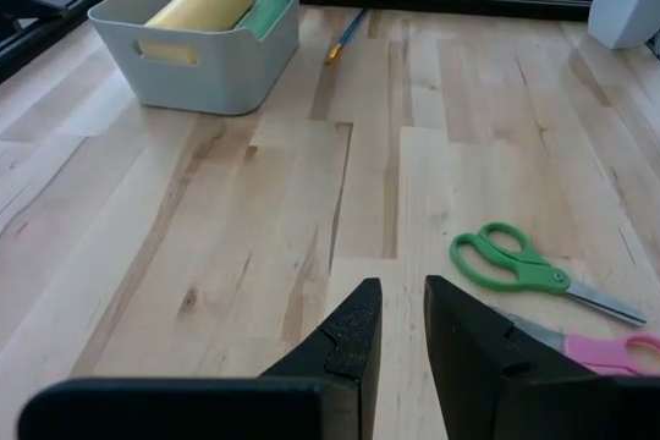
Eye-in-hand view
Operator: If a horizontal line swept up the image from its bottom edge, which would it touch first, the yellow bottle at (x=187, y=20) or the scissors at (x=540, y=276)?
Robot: the scissors
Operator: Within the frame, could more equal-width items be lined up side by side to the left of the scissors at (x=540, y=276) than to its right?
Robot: yes
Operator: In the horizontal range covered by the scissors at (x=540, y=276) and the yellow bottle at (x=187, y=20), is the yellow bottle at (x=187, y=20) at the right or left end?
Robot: left
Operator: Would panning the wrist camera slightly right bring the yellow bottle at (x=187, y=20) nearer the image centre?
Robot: no
